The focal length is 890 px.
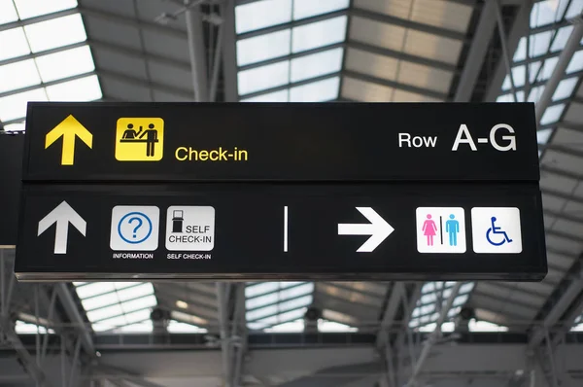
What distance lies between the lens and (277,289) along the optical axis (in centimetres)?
3678

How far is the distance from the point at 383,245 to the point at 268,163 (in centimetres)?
89

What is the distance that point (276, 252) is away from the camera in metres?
5.38

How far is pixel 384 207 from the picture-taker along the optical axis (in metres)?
5.45

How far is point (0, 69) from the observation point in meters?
21.5

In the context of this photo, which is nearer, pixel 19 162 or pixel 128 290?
pixel 19 162

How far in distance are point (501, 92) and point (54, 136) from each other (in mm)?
17760

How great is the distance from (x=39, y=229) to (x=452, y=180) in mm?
2562

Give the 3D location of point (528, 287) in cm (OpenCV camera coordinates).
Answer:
(960, 380, 3603)

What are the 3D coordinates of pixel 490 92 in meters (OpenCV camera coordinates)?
(4.71, -2.38, 21.06)

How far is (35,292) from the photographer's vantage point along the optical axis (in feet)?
104

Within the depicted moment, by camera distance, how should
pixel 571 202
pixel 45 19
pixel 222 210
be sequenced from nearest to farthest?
1. pixel 222 210
2. pixel 45 19
3. pixel 571 202

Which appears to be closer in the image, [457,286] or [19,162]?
[19,162]

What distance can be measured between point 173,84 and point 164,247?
697 inches

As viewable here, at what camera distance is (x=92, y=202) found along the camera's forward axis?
550 centimetres

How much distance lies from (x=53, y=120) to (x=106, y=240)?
0.90 m

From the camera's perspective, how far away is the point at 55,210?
17.9ft

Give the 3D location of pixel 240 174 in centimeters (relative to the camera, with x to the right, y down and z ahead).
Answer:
(-32, -12, 558)

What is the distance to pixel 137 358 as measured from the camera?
130 ft

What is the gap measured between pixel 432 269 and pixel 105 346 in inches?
1418

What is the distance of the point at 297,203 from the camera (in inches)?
216

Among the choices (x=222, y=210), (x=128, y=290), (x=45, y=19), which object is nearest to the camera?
(x=222, y=210)

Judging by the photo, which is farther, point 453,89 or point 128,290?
point 128,290
